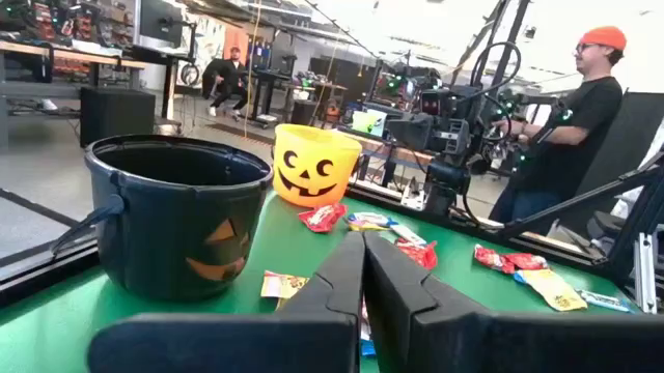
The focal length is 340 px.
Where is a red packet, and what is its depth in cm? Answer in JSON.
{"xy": [322, 218], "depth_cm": 57.7}
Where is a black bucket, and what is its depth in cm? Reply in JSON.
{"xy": [178, 185], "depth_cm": 26.7}
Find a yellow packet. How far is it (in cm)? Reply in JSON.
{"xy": [547, 283], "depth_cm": 56.1}
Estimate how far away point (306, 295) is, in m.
0.06
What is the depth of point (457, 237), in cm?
69.6
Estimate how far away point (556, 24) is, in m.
4.24
